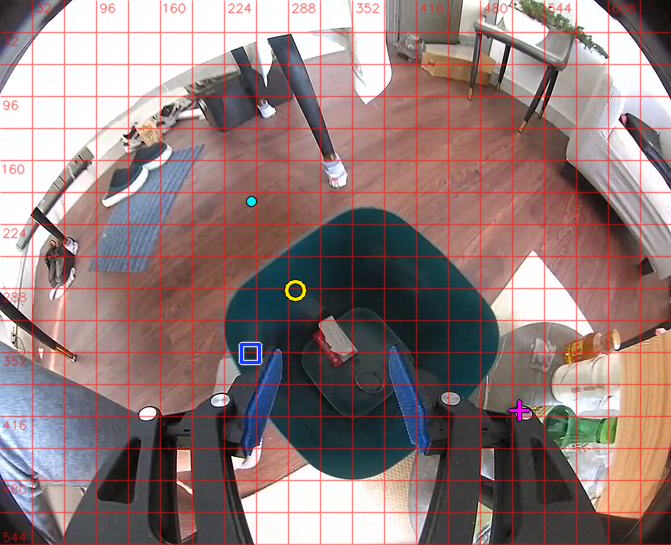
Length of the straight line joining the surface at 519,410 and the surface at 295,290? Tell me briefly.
Just about 28.3 cm.
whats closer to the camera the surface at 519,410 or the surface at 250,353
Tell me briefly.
Closer: the surface at 519,410
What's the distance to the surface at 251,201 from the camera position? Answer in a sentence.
It's about 66.5 cm away.
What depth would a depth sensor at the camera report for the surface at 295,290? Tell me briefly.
About 31.9 cm from the camera.
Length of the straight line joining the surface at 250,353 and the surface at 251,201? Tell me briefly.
Straight line: 52.3 cm.
